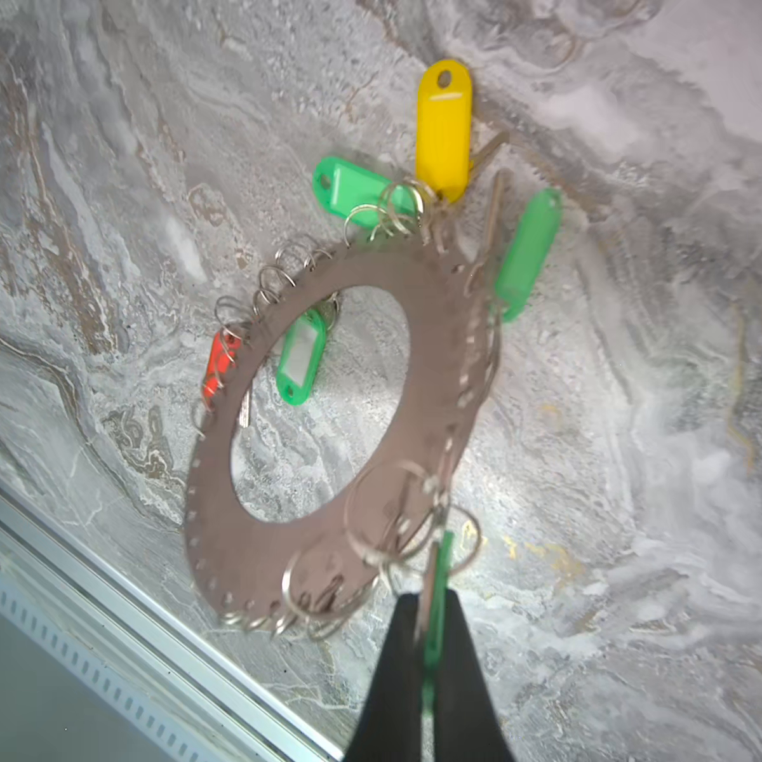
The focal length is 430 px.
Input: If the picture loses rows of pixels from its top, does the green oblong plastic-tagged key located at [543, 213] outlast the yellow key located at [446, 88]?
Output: Yes
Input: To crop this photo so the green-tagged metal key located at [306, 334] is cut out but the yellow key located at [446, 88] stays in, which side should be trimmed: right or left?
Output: Left
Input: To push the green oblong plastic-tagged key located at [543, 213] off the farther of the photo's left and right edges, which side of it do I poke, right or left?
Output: Right
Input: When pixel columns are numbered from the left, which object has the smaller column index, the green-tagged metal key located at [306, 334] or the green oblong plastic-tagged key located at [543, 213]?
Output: The green-tagged metal key
